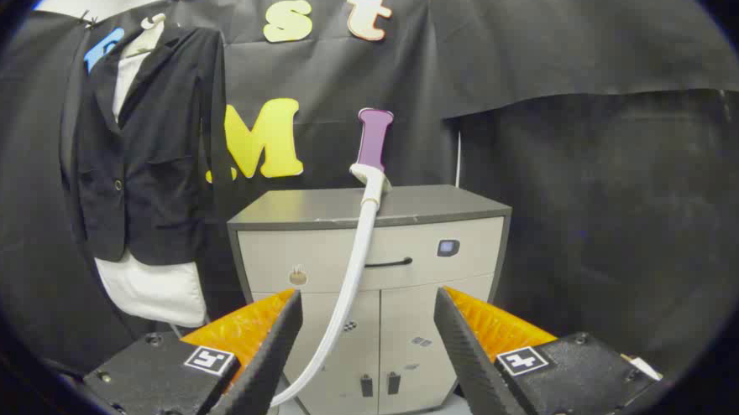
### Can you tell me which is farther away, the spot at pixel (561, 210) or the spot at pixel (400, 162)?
The spot at pixel (400, 162).

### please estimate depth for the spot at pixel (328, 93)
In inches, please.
Roughly 35.0 inches.

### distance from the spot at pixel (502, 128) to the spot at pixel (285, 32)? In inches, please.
Roughly 34.9 inches.

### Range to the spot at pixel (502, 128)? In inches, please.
Roughly 28.9 inches.

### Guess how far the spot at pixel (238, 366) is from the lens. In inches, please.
Roughly 2.8 inches.

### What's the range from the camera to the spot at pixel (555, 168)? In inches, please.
Roughly 22.0 inches.

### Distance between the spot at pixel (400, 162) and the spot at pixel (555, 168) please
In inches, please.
Roughly 23.2 inches.

